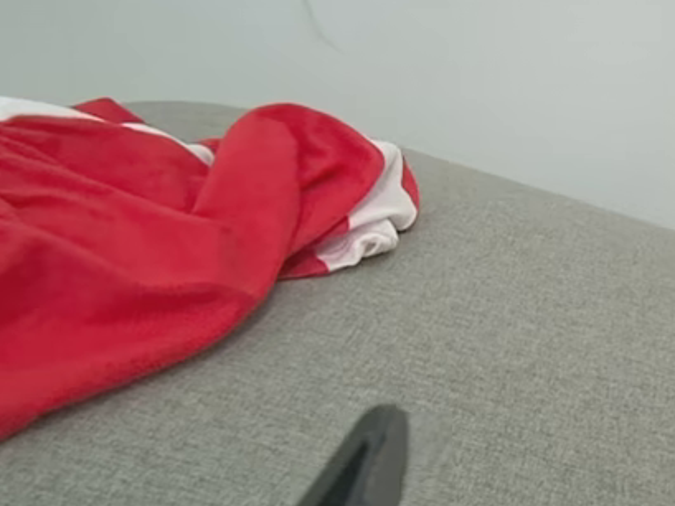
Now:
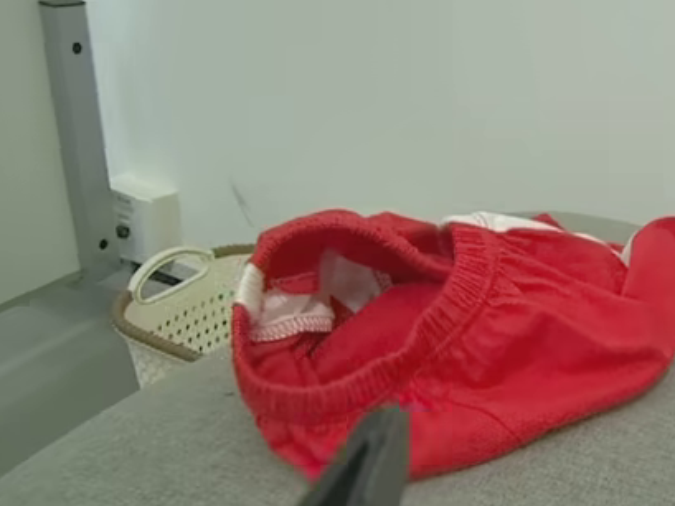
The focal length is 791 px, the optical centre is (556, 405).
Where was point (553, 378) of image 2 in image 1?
[67, 333]
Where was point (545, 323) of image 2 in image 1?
[37, 255]
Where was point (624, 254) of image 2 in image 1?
[211, 153]
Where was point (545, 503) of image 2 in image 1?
out of view
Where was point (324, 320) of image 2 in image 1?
out of view
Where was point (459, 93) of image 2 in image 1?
out of view
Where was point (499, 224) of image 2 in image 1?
out of view
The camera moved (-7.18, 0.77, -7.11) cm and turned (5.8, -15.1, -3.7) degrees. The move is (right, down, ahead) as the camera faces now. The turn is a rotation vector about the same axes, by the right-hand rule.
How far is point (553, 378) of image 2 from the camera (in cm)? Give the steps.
In image 1: (67, 333)
Lens distortion: small
With the camera's turn undone = (67, 333) rotated by (-5.8, 15.1, 3.7) degrees = (324, 396)
Disparity in x = 324 - 553 = -229 px
Pixels from centre = 324 - 556 = -232 px
Depth = (focal length * move right - pixels from centre * move ahead) / disparity = (791 * (-7.18) - (-232) * (-7.11)) / (-229) = (-5679.38 - 1649.52) / (-229) = -7328.9 / (-229) = 32.0 cm
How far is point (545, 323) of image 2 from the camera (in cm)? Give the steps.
In image 1: (37, 255)
Lens distortion: too large to triangulate
Estimated depth ≈ 30.8 cm
